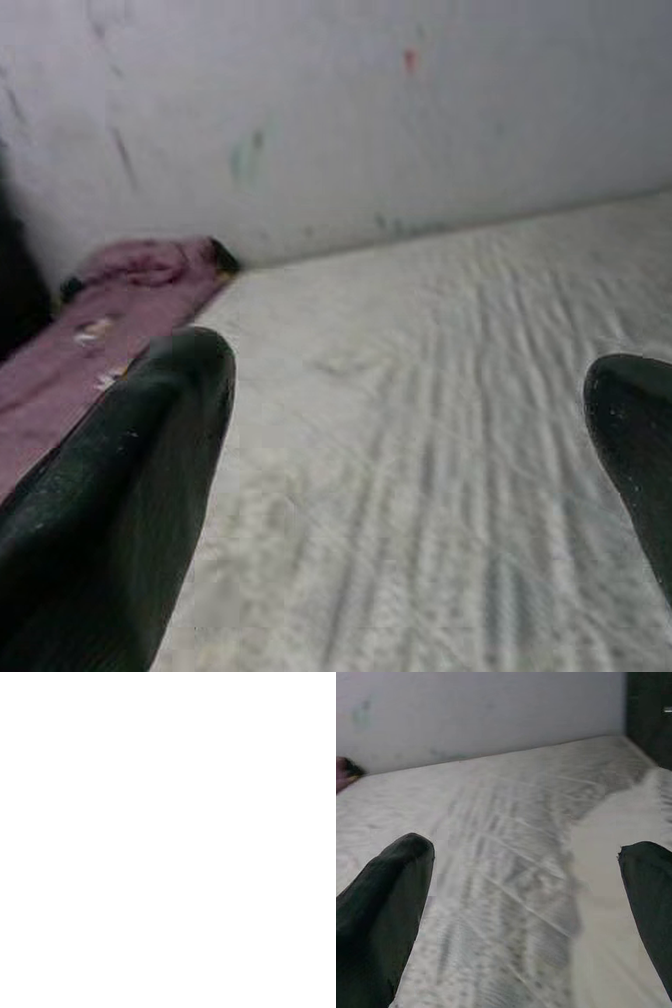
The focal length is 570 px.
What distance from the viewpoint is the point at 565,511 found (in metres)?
0.543

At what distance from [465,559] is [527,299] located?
533 millimetres

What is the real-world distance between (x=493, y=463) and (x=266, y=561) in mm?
267

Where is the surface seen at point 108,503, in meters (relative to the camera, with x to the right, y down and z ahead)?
(-0.024, 0.018, 0.062)

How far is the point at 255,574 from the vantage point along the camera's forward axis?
1.946 feet

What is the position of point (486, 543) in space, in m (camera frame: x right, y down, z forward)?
(0.145, 0.200, 0.539)

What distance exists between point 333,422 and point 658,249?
2.148ft

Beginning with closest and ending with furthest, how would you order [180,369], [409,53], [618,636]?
1. [180,369]
2. [618,636]
3. [409,53]

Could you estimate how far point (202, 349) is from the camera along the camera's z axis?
94 millimetres

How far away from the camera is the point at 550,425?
65.5 cm

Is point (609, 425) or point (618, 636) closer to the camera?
point (609, 425)

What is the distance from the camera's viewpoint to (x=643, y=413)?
8.2 cm

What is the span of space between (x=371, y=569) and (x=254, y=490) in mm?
216

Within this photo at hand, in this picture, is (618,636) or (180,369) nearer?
(180,369)

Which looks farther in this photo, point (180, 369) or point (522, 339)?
point (522, 339)

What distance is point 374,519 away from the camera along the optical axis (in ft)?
2.002

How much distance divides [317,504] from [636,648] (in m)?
0.350

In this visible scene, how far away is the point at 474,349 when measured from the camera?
0.851 m

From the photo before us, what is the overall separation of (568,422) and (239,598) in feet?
1.348

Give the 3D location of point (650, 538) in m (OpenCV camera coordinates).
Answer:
(0.048, 0.031, 0.083)

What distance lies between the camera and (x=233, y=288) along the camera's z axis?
4.633ft

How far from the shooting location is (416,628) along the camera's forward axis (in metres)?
0.483

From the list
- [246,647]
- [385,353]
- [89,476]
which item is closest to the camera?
[89,476]
